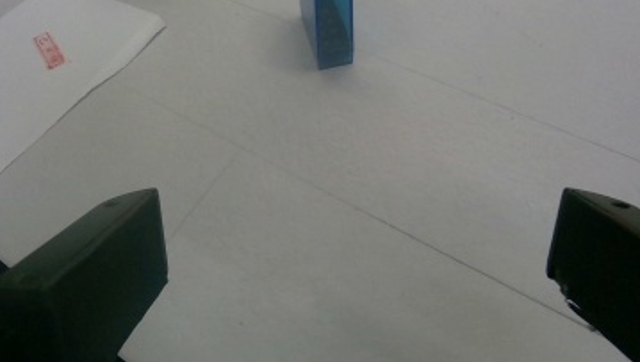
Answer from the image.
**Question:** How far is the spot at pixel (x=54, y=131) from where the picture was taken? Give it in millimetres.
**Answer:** 217 millimetres

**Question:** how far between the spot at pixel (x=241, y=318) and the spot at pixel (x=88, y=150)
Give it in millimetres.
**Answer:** 128 millimetres

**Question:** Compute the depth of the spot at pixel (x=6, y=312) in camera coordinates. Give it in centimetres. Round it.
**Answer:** 5 centimetres

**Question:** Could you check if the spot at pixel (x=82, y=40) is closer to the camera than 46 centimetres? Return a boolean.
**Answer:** true

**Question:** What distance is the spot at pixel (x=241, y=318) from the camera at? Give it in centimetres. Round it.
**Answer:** 17 centimetres

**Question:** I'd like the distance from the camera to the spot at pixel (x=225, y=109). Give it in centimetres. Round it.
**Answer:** 22 centimetres

